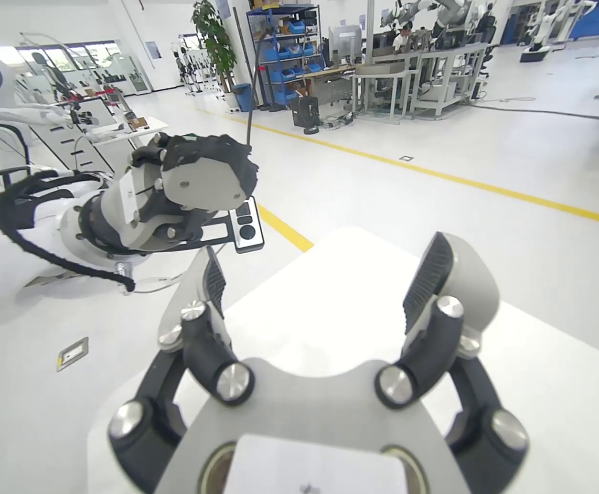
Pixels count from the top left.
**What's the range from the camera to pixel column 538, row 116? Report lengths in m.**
2.38 metres

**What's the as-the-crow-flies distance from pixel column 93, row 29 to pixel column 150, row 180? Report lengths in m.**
7.75 metres

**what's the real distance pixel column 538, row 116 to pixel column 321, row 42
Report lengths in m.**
4.03 metres

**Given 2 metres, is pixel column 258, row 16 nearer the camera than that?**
no

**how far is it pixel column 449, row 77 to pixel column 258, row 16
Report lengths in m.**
3.60 metres

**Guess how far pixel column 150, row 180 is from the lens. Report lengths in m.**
0.16 metres

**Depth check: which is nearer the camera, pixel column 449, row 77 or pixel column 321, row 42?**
pixel column 449, row 77

